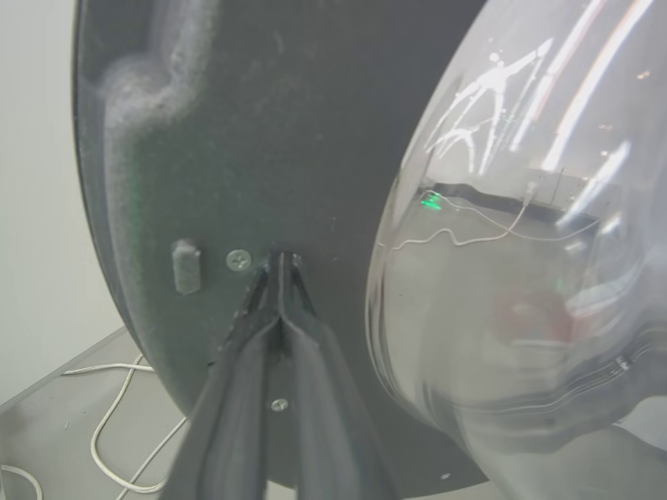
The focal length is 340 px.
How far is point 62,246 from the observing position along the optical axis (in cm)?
61.9

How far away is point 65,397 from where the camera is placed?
0.718 metres

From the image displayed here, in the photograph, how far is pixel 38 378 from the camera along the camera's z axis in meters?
0.682

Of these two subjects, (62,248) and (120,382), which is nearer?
(62,248)

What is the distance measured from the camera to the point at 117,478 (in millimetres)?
561

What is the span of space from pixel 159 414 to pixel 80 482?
0.554 ft

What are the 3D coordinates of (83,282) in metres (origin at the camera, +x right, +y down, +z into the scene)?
(-0.547, 0.074, 0.687)

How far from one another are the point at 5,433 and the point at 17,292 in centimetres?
33.8

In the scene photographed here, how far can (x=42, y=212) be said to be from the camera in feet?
1.847

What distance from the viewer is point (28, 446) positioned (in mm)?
622

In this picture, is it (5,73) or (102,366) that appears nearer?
(5,73)

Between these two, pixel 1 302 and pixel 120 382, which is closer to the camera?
pixel 1 302

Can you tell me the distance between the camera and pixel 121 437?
0.631m

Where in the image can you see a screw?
(239,259)

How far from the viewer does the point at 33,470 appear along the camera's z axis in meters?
0.585

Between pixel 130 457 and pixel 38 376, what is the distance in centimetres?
31.1

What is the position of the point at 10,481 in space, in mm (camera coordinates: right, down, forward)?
(-616, 448, 566)

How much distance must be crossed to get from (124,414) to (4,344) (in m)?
0.278
